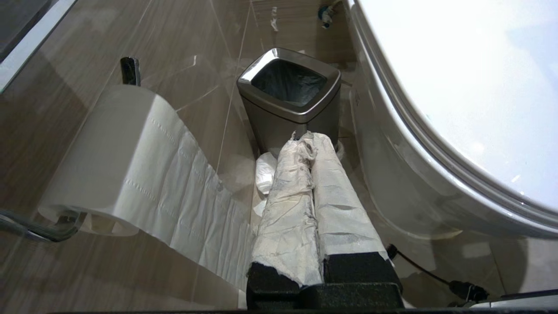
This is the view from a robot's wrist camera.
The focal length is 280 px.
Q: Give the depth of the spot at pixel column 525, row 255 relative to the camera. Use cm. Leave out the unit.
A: 63.1
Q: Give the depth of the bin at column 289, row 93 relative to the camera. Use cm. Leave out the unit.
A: 79.3
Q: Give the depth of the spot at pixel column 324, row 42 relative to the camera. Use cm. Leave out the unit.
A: 106.4
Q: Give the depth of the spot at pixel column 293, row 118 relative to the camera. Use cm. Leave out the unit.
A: 62.5
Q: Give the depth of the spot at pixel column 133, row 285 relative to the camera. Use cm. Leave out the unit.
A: 31.2
